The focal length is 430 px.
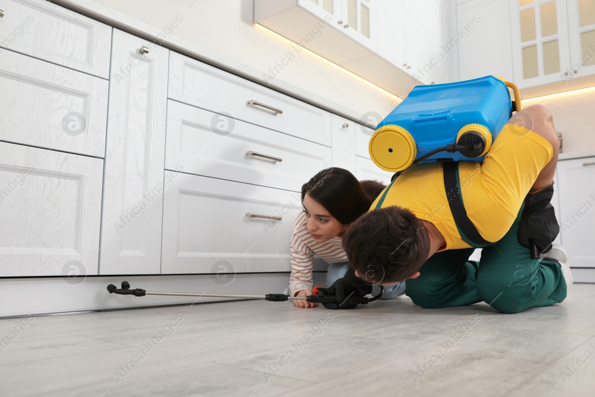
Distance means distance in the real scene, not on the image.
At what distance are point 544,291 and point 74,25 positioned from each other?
4.91 ft

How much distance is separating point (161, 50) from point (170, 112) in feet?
0.64

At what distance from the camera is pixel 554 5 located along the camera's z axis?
3223mm

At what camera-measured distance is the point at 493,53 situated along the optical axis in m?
3.51

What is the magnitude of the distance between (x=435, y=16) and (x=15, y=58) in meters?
3.35

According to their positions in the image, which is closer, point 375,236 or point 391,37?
point 375,236

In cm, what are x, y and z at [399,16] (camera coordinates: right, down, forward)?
(71, -126, 302)

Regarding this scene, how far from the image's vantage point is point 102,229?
1178 mm

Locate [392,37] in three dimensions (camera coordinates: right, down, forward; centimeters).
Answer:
(63, -107, 288)

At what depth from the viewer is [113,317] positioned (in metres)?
1.07

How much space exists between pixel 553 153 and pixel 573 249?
6.32 ft

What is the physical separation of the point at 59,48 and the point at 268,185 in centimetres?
80

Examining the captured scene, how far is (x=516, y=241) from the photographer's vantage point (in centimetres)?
120

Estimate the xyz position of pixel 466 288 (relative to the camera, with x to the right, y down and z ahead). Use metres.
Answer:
(0.53, 0.28, 1.37)

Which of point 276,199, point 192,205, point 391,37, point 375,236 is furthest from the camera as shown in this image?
point 391,37

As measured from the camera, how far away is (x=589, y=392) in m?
0.48

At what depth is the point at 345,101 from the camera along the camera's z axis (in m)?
2.95

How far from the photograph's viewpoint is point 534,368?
22.7 inches

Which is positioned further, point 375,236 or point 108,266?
point 108,266

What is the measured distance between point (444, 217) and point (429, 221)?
0.04 metres

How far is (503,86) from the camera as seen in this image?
1130 mm

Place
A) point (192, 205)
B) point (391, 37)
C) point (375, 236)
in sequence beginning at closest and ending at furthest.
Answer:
point (375, 236), point (192, 205), point (391, 37)
